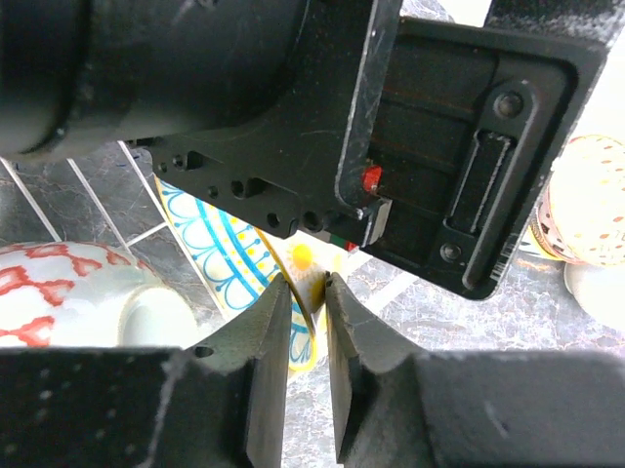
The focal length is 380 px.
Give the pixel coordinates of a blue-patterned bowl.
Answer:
(220, 255)

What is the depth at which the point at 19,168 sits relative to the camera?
22.4 centimetres

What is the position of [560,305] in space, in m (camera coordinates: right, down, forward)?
(0.293, 0.083, 0.447)

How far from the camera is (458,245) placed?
0.258 feet

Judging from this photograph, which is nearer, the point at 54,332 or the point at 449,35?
the point at 449,35

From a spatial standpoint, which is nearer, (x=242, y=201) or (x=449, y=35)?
(x=449, y=35)

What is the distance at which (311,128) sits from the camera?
0.07 metres

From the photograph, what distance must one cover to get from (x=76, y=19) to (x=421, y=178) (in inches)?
2.51

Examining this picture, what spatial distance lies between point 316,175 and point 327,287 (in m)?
0.06

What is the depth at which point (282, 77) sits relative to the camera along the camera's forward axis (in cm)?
6.7

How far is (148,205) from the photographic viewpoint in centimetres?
25.5

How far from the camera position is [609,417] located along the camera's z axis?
0.03 metres

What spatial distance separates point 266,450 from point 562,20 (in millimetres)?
97

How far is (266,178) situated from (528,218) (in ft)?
0.17

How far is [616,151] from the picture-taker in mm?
340

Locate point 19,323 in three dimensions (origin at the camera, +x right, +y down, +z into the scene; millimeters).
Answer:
(-95, 29, 122)

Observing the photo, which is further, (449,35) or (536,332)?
(536,332)

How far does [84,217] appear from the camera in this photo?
0.24 metres
